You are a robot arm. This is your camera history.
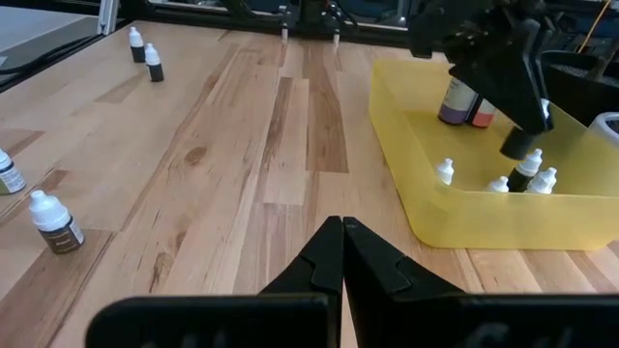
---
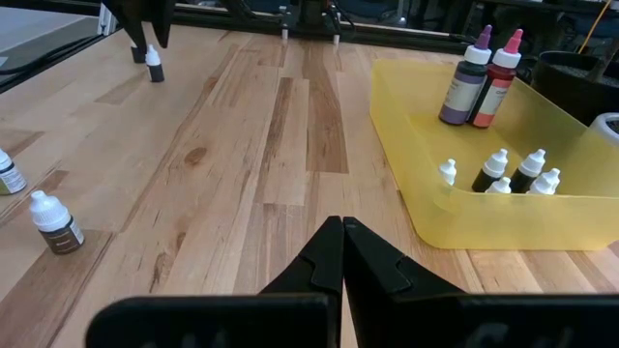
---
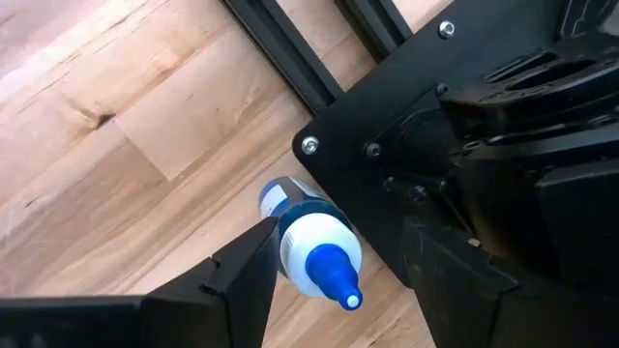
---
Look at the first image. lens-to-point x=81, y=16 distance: 66 cm
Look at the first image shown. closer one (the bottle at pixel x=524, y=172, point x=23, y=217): point x=23, y=217
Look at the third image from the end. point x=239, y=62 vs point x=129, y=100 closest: point x=129, y=100
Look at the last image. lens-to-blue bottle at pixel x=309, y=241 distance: 11 cm
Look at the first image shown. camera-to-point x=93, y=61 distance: 48 cm
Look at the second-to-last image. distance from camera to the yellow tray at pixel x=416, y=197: 25 cm
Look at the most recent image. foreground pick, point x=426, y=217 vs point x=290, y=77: point x=426, y=217
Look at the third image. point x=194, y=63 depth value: 18 cm
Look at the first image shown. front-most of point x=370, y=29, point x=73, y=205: point x=73, y=205
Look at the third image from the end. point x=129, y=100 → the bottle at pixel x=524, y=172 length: 45 cm
